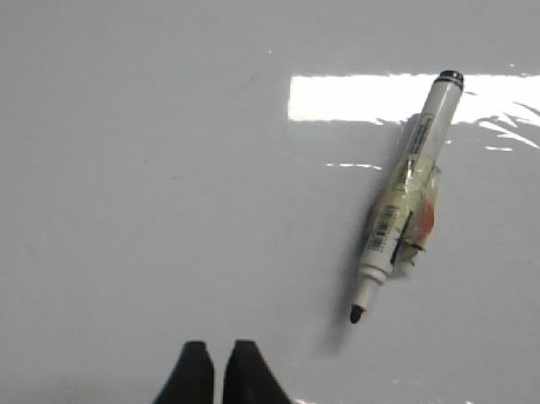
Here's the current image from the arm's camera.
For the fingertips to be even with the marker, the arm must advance 15 centimeters.
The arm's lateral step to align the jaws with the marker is 8 centimeters to the right.
